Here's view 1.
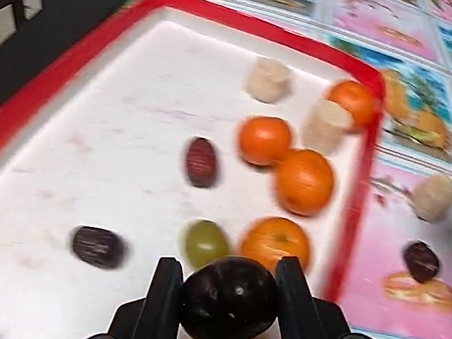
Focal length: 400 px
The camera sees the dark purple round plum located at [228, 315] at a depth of 0.10 m.
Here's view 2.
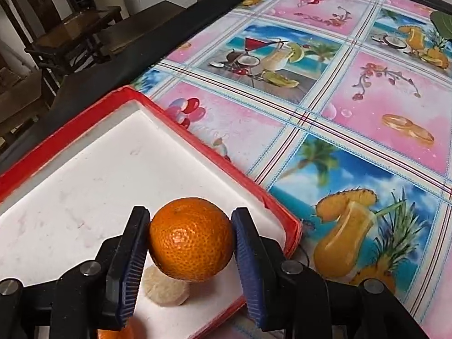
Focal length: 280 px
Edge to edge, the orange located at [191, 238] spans 0.03 m.
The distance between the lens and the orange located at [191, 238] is 0.10 m.
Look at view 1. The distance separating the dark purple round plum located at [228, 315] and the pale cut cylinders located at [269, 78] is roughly 0.20 m.
